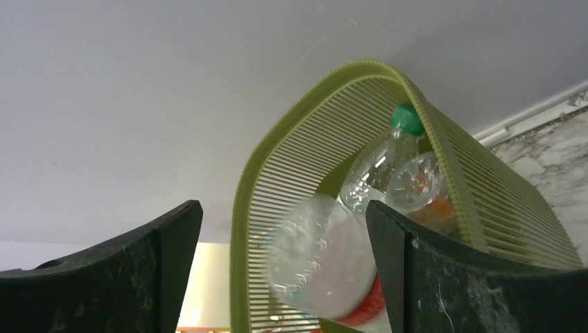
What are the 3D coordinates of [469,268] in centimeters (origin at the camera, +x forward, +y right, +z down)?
(6.4, 3.7, 2.1)

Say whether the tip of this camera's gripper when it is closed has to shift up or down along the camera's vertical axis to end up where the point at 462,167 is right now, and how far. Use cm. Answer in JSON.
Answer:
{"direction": "up", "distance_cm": 1.9}

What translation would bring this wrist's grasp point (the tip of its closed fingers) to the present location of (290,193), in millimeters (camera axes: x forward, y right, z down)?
(223, -1, 12)

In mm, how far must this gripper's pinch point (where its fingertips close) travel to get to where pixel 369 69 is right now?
133

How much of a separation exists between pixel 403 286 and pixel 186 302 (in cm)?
59.6

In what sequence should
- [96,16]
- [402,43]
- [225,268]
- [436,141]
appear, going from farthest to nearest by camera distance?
[225,268]
[402,43]
[96,16]
[436,141]

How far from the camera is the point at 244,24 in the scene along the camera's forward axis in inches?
10.47

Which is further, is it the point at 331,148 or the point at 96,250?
the point at 331,148

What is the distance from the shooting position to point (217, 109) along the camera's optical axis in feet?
1.19

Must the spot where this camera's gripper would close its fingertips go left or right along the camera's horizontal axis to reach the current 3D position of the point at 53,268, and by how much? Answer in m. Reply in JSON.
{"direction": "left", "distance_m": 0.049}

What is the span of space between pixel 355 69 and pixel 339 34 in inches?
2.58

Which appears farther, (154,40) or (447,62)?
(447,62)

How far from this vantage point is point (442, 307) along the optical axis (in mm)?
73

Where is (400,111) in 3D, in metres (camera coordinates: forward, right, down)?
(0.244, 0.085, -0.047)

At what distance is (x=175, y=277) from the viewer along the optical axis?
4.58 inches

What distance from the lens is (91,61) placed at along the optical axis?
0.29 meters

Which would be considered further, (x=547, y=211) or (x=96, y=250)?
(x=547, y=211)

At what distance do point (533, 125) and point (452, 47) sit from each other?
0.19m

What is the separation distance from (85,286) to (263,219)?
0.29m

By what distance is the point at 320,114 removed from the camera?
29.6cm

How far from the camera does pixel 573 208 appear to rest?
33.4 centimetres

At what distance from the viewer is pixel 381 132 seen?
299 mm

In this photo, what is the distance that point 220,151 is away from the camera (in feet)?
1.47

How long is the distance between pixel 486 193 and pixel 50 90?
41.6 cm

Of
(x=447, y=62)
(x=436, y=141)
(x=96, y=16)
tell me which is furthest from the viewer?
(x=447, y=62)

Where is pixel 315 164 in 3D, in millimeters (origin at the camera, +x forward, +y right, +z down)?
(354, 22, -5)

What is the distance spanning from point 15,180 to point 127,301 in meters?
0.58
